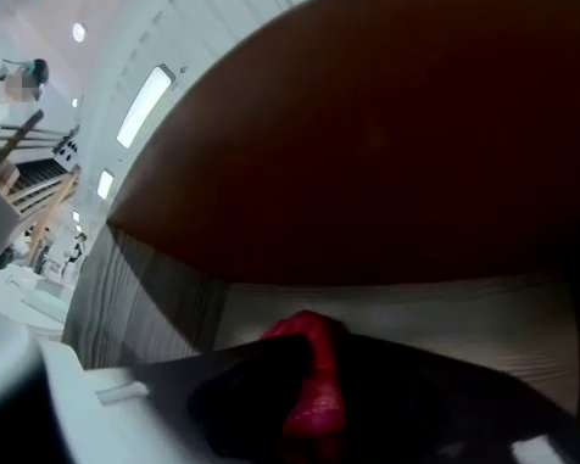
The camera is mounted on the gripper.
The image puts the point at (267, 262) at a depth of 4.7 inches.
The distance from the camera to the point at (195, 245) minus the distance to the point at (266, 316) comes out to -1.1 inches.
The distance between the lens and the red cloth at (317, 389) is 3.2 inches.
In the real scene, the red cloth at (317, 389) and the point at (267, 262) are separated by 3.2 inches, point to point.
